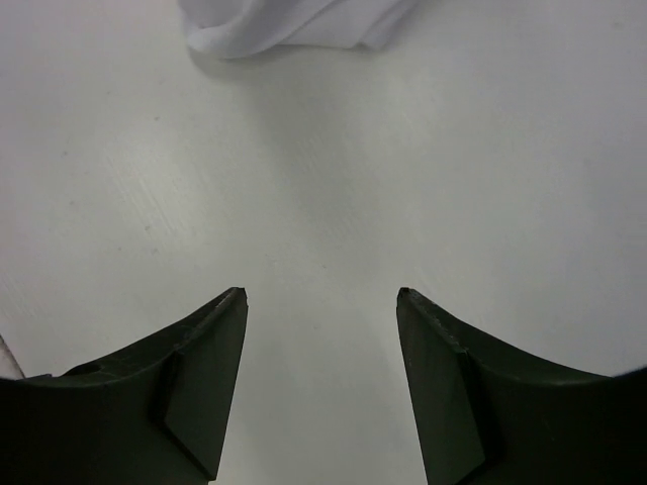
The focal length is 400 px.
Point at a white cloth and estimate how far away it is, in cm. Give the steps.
Location: (229, 29)
Endpoints: (185, 29), (393, 29)
Apparent span = 393 - 185 = 208 px
True span ≈ 13.9 cm
Depth = focal length * true span / apparent span = 400 * 13.9 / 208 = 26.7 cm
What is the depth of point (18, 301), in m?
0.298
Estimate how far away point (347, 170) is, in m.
0.266
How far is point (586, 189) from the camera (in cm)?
25.3
